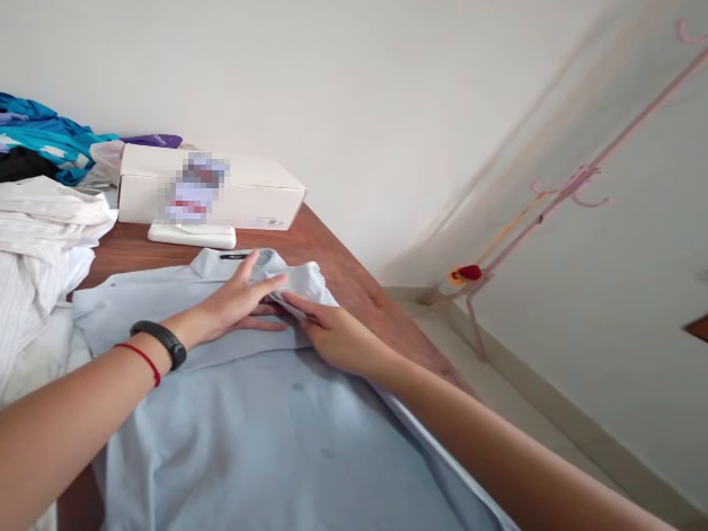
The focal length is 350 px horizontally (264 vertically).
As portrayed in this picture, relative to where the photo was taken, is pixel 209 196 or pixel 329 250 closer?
pixel 209 196

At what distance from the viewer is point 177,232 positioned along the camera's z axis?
519 millimetres

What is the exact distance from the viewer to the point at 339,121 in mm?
1118

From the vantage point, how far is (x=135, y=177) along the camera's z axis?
462mm

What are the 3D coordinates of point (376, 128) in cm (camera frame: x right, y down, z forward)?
(8.6, -59.9, 118.9)

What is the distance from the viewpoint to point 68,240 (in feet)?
1.197

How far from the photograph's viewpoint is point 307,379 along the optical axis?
16.47 inches

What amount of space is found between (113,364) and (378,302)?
0.409m

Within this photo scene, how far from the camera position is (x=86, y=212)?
1.213ft

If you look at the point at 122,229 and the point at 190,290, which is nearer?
the point at 190,290

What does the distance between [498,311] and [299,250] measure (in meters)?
1.212

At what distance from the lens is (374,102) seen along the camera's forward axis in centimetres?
111.6

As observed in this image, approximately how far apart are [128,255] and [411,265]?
1.479 metres

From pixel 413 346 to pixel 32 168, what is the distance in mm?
760

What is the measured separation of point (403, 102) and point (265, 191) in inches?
31.99

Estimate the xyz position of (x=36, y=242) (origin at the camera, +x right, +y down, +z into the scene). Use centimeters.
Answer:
(-35.8, -2.4, 31.4)

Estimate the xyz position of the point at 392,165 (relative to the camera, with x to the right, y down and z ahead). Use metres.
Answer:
(0.143, -0.484, 1.354)

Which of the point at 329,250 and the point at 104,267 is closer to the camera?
the point at 104,267

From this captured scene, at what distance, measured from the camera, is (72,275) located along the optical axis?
361 millimetres

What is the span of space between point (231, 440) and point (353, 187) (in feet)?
3.979

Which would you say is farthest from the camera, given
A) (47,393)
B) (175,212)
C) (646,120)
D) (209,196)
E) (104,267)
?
(646,120)

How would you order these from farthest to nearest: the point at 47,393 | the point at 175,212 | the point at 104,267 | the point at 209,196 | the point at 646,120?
the point at 646,120 > the point at 209,196 > the point at 175,212 > the point at 104,267 > the point at 47,393

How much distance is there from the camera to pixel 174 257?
50.8cm
